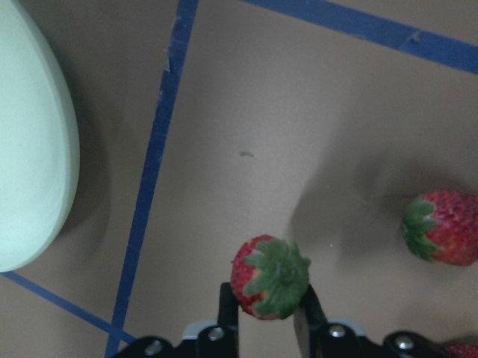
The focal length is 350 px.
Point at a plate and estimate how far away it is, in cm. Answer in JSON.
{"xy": [39, 130], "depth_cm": 20.2}
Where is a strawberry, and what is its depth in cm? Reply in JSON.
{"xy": [269, 276], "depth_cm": 13.4}
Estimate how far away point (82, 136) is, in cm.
20.1
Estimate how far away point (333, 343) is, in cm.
10.7
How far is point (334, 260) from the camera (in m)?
0.179
